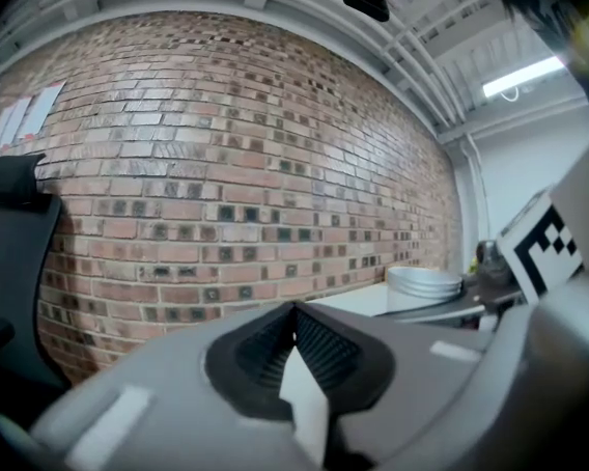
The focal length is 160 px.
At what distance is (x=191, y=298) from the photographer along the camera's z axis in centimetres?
36.3

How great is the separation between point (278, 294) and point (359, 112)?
3.271 ft

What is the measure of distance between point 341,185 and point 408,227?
57.4 centimetres

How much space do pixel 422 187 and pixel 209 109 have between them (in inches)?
56.19

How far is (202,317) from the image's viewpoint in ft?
1.225

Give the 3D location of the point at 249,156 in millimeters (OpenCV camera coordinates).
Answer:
(-141, -249, 440)

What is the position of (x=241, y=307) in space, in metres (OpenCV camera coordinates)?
(-0.154, 0.213, 0.422)

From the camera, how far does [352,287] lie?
612mm

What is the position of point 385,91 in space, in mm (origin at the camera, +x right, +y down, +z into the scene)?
(799, -1209, 912)

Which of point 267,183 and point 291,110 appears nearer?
point 267,183

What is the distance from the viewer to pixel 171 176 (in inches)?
13.42

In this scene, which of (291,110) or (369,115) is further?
(369,115)

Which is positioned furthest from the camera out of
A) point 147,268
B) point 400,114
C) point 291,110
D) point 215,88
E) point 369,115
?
point 400,114

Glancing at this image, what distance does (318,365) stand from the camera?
7.4 cm

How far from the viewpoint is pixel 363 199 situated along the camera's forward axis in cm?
65.7

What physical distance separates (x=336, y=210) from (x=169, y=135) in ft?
2.047

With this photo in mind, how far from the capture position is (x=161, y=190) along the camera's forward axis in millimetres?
330

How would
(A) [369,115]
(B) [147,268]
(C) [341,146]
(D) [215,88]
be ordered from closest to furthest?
(B) [147,268], (D) [215,88], (C) [341,146], (A) [369,115]

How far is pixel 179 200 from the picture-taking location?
35.5 cm

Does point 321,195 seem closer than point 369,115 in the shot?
Yes

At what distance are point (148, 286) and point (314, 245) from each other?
0.519 m

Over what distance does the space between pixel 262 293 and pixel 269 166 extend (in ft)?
1.308

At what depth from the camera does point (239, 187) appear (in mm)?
428
